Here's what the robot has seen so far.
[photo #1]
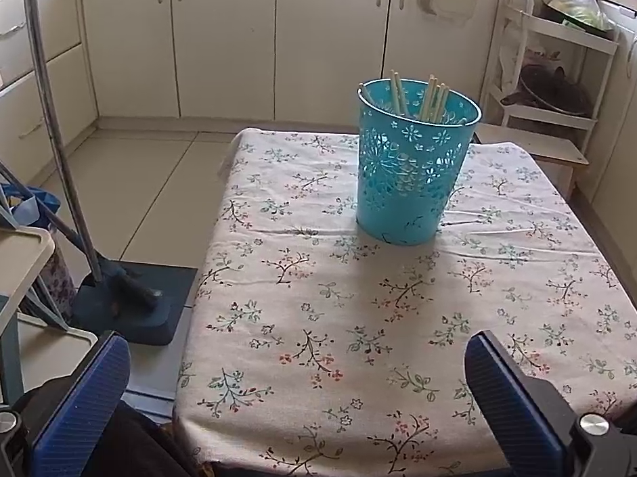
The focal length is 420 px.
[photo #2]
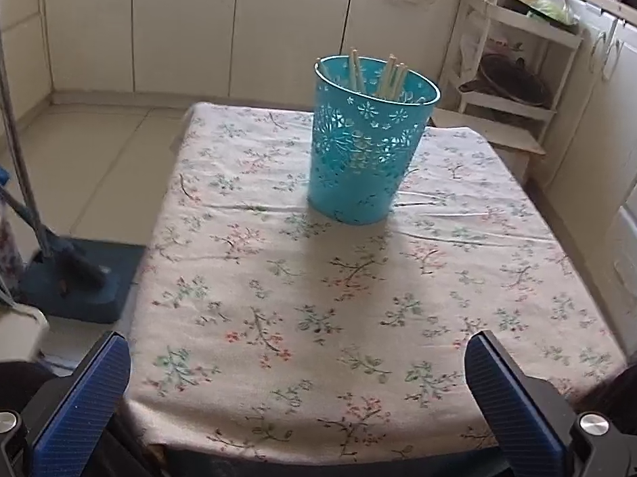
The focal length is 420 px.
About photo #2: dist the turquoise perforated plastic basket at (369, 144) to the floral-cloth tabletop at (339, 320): 17.0cm
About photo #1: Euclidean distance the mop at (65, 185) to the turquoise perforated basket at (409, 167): 51.3cm
